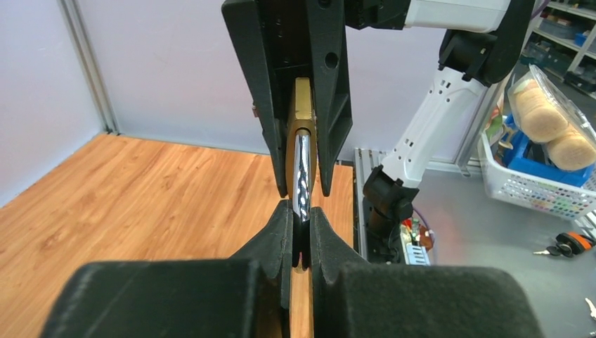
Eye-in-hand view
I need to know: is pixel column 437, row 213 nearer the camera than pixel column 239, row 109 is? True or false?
True.
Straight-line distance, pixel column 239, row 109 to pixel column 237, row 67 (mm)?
117mm or so.
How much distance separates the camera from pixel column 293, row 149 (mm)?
162mm, roughly.
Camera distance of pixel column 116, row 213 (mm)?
Roughly 611mm.
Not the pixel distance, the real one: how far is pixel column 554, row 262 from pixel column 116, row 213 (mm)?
Approximately 882mm.
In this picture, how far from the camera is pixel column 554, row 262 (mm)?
It's about 594mm away.
